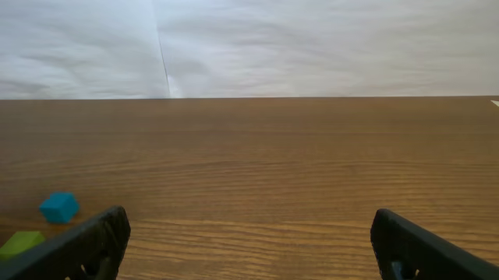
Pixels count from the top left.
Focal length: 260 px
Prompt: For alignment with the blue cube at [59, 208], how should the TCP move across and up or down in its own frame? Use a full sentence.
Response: To center the blue cube at [59, 208] on the tool axis, the gripper moves 23 centimetres left and 14 centimetres down.

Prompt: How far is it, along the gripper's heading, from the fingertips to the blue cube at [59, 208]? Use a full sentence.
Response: The blue cube at [59, 208] lies ahead of the gripper tips, along the gripper axis, by 16 centimetres.

